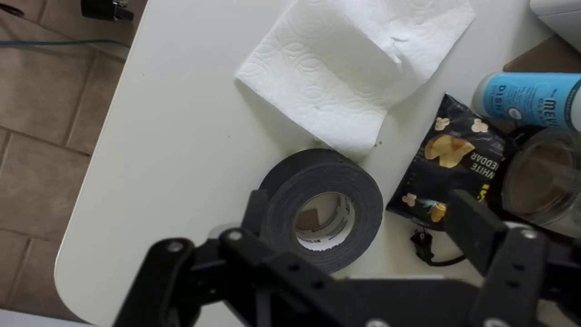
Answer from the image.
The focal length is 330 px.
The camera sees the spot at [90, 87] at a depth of 99 centimeters.
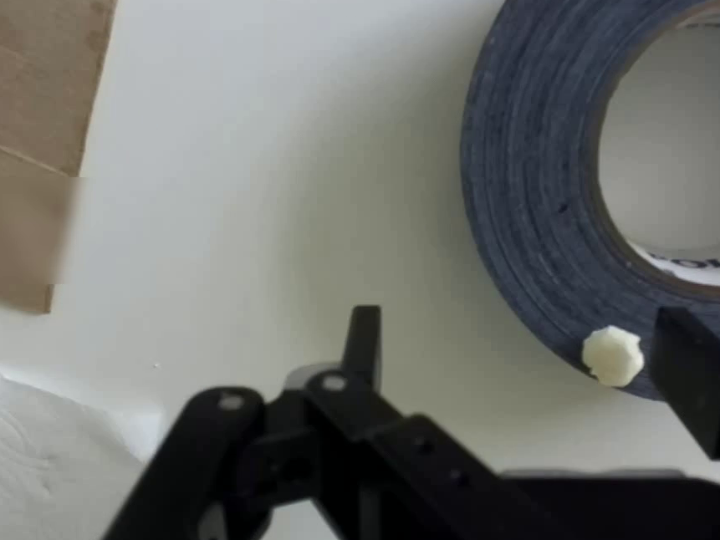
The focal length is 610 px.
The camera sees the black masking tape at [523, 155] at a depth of 17 centimeters.
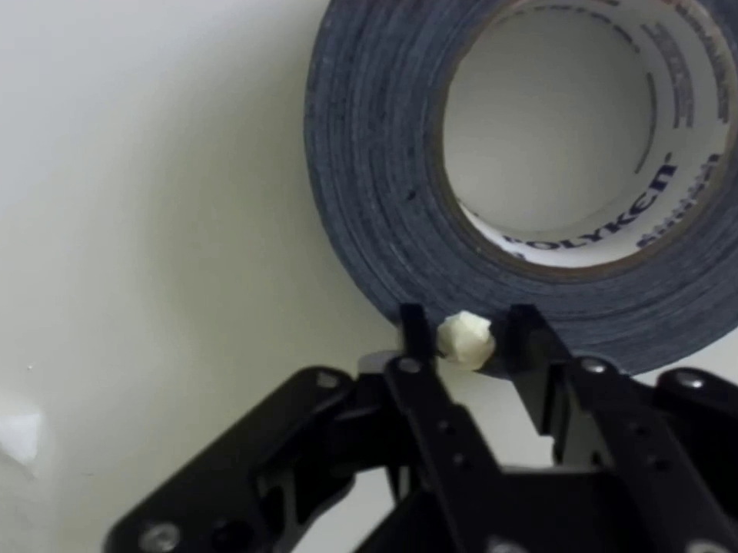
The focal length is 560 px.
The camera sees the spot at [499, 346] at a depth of 17 centimeters.
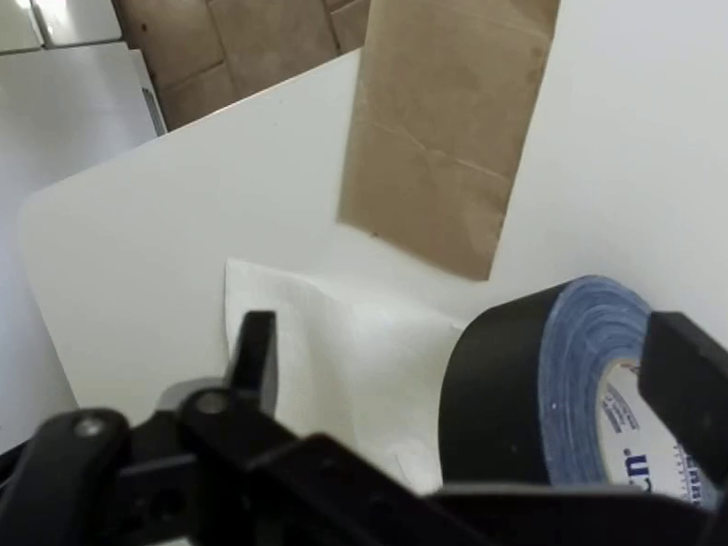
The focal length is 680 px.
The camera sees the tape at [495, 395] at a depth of 25 centimeters.
